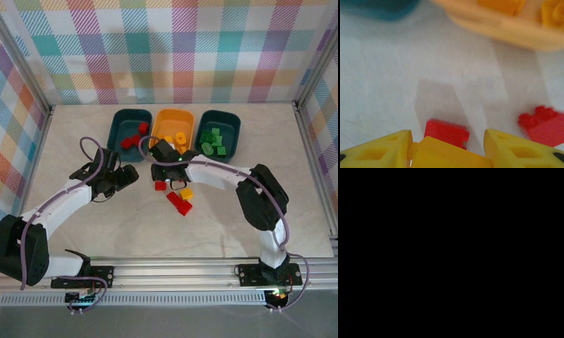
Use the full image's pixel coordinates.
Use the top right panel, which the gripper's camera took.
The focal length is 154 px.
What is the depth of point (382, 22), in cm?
18.7
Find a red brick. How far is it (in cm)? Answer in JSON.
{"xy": [446, 132], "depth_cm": 14.7}
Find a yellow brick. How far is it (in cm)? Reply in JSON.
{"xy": [451, 159], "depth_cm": 7.3}
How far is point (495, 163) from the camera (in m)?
0.073
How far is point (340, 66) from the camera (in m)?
0.195
